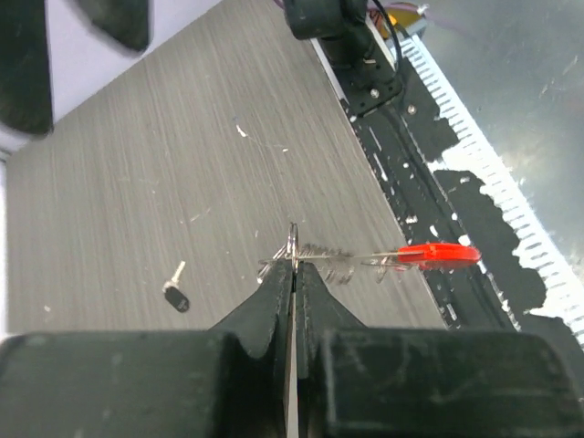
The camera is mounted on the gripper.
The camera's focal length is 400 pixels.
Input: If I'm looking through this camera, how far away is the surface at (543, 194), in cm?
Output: 39.9 cm
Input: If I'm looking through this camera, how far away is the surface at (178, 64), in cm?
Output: 71.4 cm
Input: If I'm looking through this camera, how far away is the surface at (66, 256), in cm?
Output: 69.8 cm
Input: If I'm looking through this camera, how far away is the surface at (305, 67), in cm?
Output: 58.4 cm
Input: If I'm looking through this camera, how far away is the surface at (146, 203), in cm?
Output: 64.8 cm
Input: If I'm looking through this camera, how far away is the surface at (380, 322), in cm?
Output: 43.6 cm
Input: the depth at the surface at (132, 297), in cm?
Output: 60.5 cm
